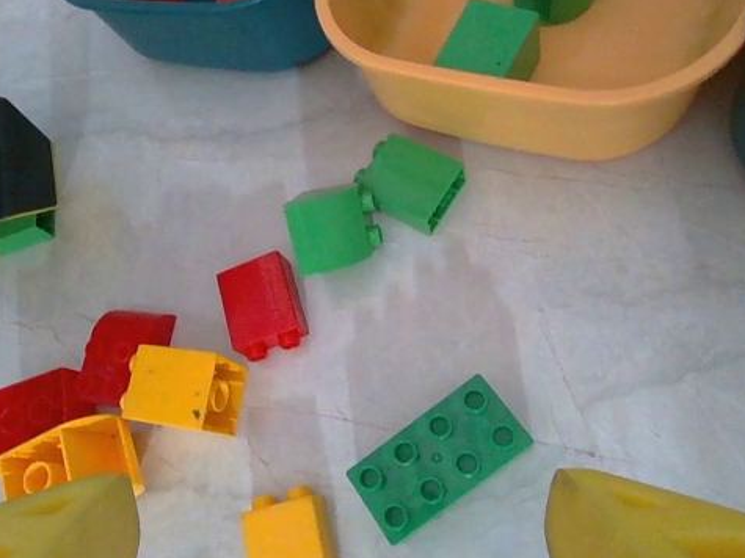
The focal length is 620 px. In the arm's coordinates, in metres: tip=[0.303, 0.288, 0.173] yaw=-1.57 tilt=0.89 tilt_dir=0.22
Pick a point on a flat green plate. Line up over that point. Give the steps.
Flat green plate: pixel (439, 453)
Where the gripper would land: (450, 518)
Offset right in the image ≈ 0.000 m
Offset up in the image ≈ 0.021 m
Image right, in the arm's axes = (cos(yaw), sin(yaw)) = (cos(-1.57), sin(-1.57)) = (0.001, -1.000)
Image up, in the arm's axes = (-sin(yaw), cos(yaw)) = (1.000, 0.001)
Move = offset right * image right + offset up * image up = 0.000 * (0.001, -1.000) + 0.021 * (1.000, 0.001) = (0.021, 0.000) m
New position = tip + move = (0.303, 0.288) + (0.021, 0.000) = (0.324, 0.288) m
Length of the move = sqrt(0.021^2 + 0.000^2) = 0.021 m
Lined up already (within 0.02 m)? 0.021 >= 0.02, so no
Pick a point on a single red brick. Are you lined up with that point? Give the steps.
Single red brick: pixel (261, 303)
Where the gripper would land: (450, 518)
Offset right in the image ≈ -0.073 m
Offset up in the image ≈ 0.089 m
Image right, in the arm's axes = (cos(yaw), sin(yaw)) = (cos(-1.57), sin(-1.57)) = (0.001, -1.000)
Image up, in the arm's axes = (-sin(yaw), cos(yaw)) = (1.000, 0.001)
Move = offset right * image right + offset up * image up = -0.073 * (0.001, -1.000) + 0.089 * (1.000, 0.001) = (0.089, 0.073) m
New position = tip + move = (0.303, 0.288) + (0.089, 0.073) = (0.392, 0.361) m
Length of the move = sqrt(0.089^2 + 0.073^2) = 0.115 m
Lined up (within 0.02 m)? 0.115 >= 0.02, so no
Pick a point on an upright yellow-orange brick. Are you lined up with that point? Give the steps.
Upright yellow-orange brick: pixel (290, 552)
Where the gripper would land: (450, 518)
Offset right in the image ≈ -0.060 m
Offset up in the image ≈ -0.012 m
Image right, in the arm's axes = (cos(yaw), sin(yaw)) = (cos(-1.57), sin(-1.57)) = (0.001, -1.000)
Image up, in the arm's axes = (-sin(yaw), cos(yaw)) = (1.000, 0.001)
Move = offset right * image right + offset up * image up = -0.060 * (0.001, -1.000) + (-0.012) * (1.000, 0.001) = (-0.012, 0.060) m
New position = tip + move = (0.303, 0.288) + (-0.012, 0.060) = (0.291, 0.348) m
Length of the move = sqrt((-0.012)^2 + 0.060^2) = 0.061 m
Lined up (within 0.02 m)? 0.061 >= 0.02, so no
